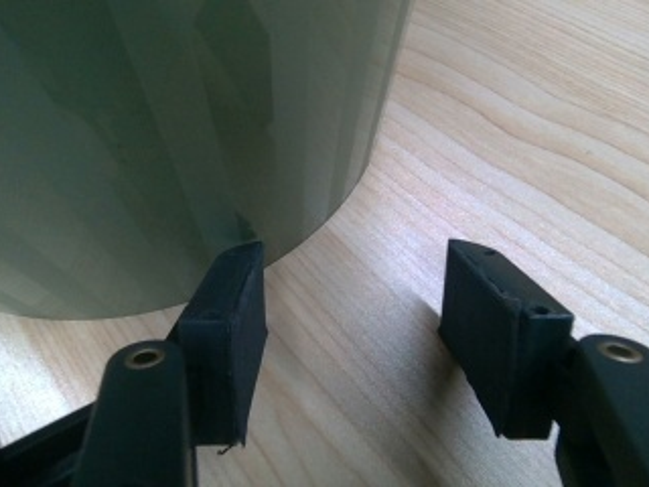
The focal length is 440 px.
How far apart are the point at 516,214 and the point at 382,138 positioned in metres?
0.047

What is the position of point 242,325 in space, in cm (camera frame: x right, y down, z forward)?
(-1.3, 1.3, 7.0)

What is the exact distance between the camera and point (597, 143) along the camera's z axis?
14.2 centimetres

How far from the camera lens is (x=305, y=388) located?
0.334ft

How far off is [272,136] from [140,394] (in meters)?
0.042

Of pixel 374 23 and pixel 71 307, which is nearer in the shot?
pixel 374 23

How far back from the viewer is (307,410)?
99 mm

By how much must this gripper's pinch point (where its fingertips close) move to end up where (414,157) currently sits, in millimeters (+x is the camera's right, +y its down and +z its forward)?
(21, -34, 26)

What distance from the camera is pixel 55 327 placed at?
11.0cm

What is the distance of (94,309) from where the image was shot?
0.101 meters

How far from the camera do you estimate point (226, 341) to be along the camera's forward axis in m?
0.064

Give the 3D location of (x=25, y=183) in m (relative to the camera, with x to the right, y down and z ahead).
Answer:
(-0.045, -0.009, 0.065)

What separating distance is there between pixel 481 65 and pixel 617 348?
5.09 inches

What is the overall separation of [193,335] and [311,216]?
4.5 cm

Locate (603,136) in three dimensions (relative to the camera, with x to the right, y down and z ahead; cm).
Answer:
(9.1, -3.5, 14.4)

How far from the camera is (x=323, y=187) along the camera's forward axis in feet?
0.313

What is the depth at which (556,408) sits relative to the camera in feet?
0.220

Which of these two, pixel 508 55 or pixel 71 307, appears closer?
pixel 71 307

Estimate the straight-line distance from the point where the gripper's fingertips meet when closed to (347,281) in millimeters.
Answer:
5

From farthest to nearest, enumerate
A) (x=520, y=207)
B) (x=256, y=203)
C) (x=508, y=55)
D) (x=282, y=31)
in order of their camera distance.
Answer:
(x=508, y=55), (x=520, y=207), (x=256, y=203), (x=282, y=31)

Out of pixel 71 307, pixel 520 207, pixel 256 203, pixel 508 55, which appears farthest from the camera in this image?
pixel 508 55

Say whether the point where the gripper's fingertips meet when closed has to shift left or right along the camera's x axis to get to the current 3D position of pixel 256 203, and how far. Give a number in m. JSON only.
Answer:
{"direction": "left", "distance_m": 0.020}

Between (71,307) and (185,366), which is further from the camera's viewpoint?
(71,307)

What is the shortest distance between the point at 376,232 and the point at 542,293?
0.192ft

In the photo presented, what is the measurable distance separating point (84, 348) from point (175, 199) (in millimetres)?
61

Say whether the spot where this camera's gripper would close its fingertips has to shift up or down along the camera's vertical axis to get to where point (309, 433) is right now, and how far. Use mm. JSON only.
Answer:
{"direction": "down", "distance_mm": 35}

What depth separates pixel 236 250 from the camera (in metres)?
0.088
